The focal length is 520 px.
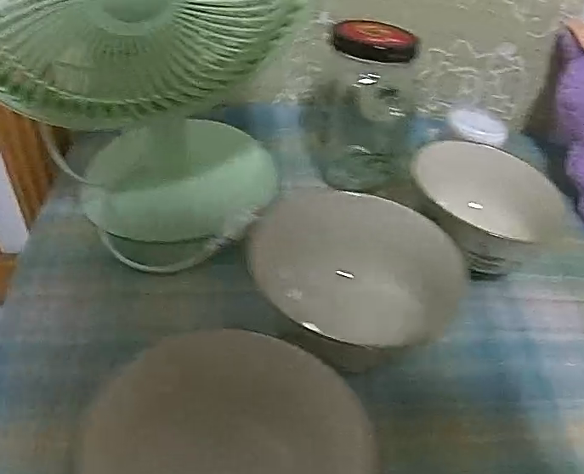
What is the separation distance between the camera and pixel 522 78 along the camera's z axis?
53.6 cm

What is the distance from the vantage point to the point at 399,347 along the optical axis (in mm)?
252

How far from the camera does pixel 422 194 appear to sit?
356 millimetres

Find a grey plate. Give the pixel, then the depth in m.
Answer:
(228, 460), 0.221 m

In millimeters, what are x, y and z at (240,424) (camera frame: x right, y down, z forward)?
(-24, 90, 240)

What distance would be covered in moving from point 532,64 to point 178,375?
0.509 metres

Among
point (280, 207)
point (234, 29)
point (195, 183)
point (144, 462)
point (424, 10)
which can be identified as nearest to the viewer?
point (144, 462)

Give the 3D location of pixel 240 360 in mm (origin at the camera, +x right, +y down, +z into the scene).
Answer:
(-24, 58, 241)

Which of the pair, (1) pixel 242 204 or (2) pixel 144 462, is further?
(1) pixel 242 204

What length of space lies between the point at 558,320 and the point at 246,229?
10.00 inches

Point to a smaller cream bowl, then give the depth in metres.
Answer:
(487, 197), 0.413 metres

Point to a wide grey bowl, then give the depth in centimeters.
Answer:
(355, 278), 34.4 centimeters

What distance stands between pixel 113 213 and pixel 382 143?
224mm

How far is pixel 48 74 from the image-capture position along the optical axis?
0.258 metres

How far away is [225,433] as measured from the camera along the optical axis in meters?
0.235

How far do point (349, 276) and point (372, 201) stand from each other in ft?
0.170

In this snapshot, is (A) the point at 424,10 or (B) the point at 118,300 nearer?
(B) the point at 118,300

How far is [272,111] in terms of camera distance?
55.1cm

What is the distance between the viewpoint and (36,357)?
0.309 m

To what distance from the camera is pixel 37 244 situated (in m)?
0.393
